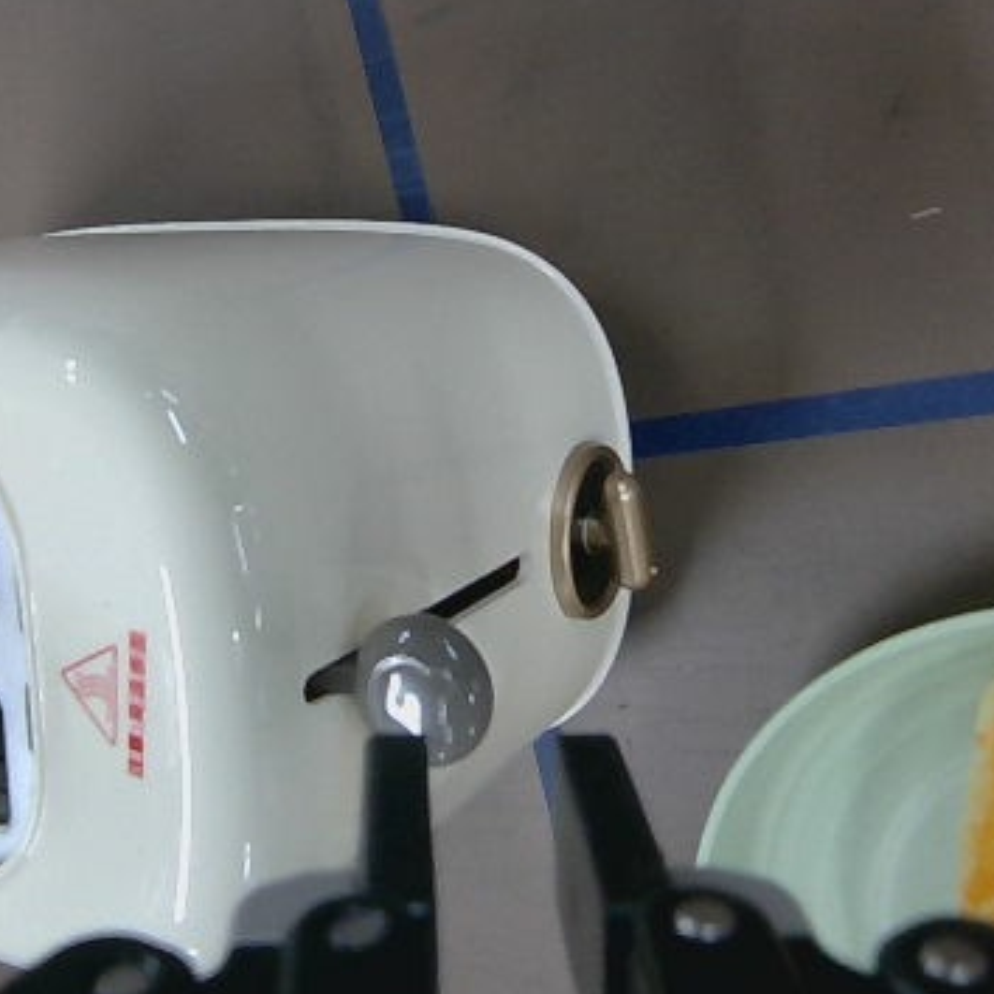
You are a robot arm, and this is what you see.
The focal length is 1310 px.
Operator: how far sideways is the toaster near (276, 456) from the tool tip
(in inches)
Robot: left 1.2 inches
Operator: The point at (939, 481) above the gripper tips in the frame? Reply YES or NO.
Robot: YES
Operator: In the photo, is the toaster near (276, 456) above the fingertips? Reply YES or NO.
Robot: YES
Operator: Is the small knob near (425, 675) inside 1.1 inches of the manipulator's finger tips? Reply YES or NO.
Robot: NO
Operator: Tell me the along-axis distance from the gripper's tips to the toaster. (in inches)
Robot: 2.0 inches
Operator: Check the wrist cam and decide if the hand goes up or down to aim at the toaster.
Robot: up
